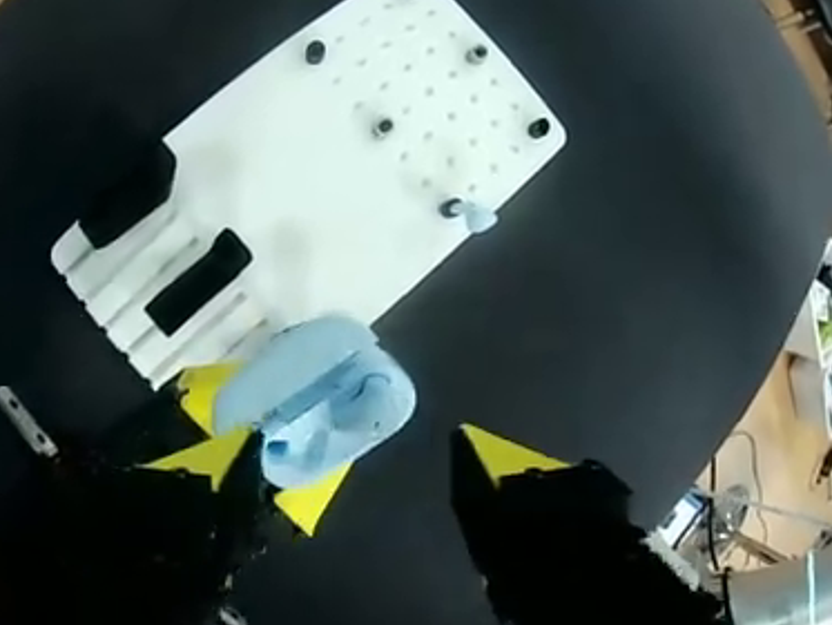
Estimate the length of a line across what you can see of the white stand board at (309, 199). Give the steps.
Actual size ≈ 15.8 cm
Edges: (218, 91), (396, 301)
Apparent size = sqrt((396 - 218)^2 + (301 - 91)^2) = 275 px
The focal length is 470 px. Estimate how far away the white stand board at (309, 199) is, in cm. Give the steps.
Distance from the camera = focal length * actual size / apparent size = 470 * 15.8 / 275 = 27.0 cm
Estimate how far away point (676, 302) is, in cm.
31.1
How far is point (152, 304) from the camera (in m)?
0.22
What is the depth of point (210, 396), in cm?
12.2
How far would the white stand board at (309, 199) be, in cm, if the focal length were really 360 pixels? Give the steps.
Distance from the camera = focal length * actual size / apparent size = 360 * 15.8 / 275 = 20.7 cm
